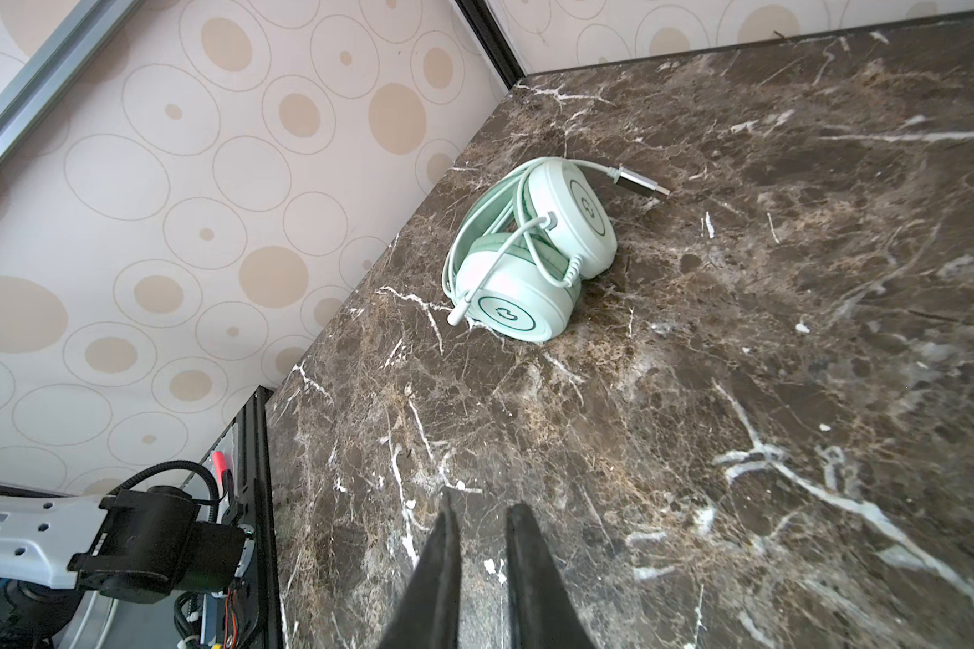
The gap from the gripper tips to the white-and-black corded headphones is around 0.193m.
